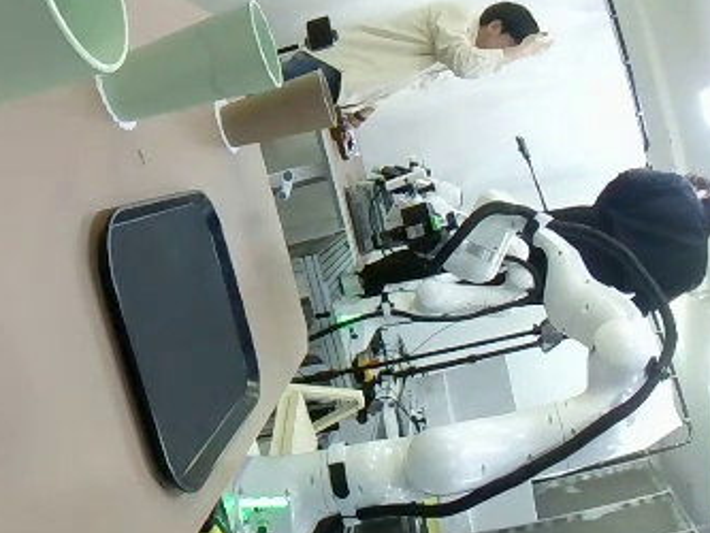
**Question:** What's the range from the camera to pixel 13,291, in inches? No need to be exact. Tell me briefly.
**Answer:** The picture puts pixel 13,291 at a depth of 19 inches.

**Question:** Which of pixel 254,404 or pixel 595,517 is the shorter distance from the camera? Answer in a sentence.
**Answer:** Between pixel 254,404 and pixel 595,517, the one closer to the camera is pixel 254,404.

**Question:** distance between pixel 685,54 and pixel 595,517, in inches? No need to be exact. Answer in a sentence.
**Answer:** The actual distance between pixel 685,54 and pixel 595,517 is close to 99 inches.

